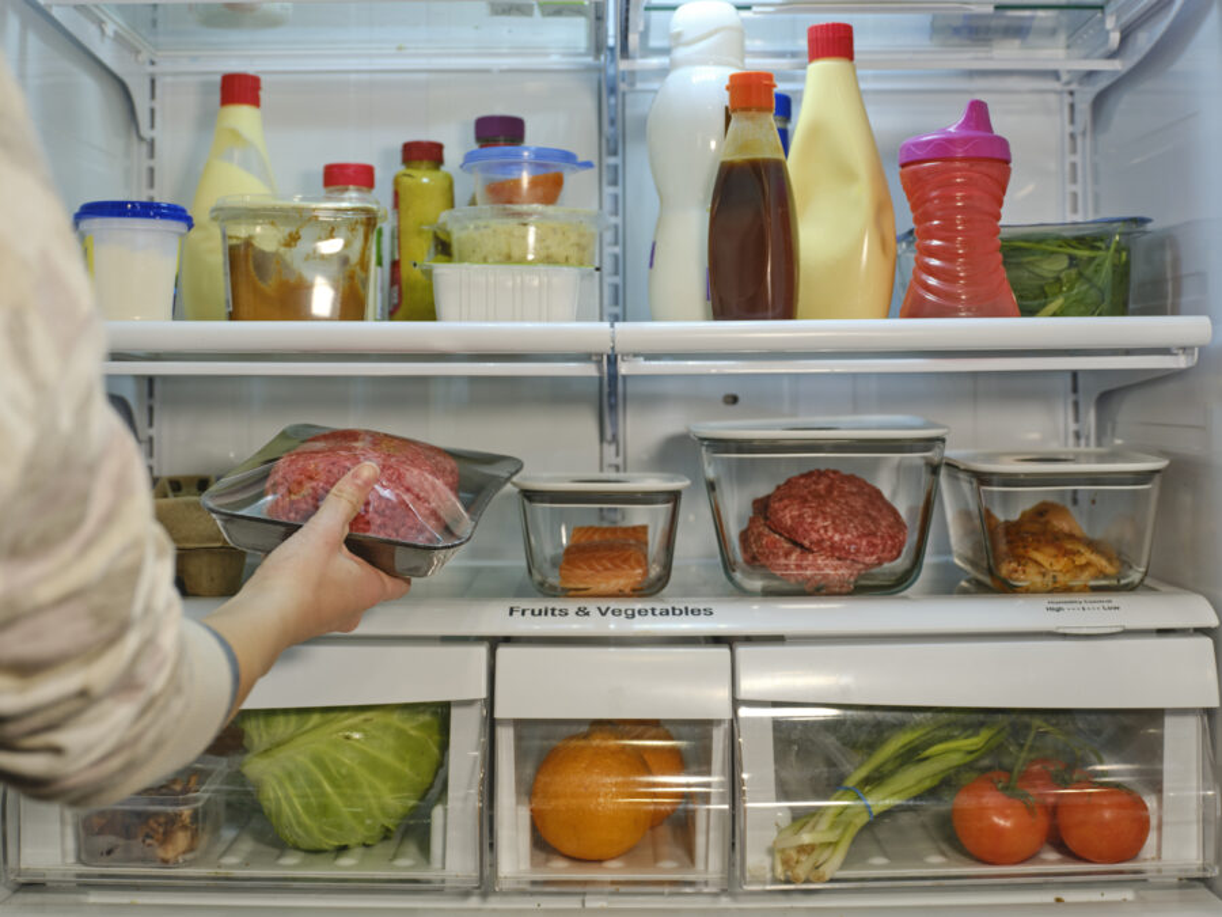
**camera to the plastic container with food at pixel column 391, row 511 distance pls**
1010 millimeters

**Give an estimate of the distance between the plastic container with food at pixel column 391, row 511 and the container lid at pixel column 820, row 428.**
297 millimeters

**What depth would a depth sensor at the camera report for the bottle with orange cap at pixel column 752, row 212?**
1087 millimeters

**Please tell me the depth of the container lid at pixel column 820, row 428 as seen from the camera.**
1102 millimeters

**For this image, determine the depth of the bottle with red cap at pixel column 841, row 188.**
1134 millimeters

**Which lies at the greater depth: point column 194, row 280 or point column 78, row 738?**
point column 194, row 280

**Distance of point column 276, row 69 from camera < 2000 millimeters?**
yes

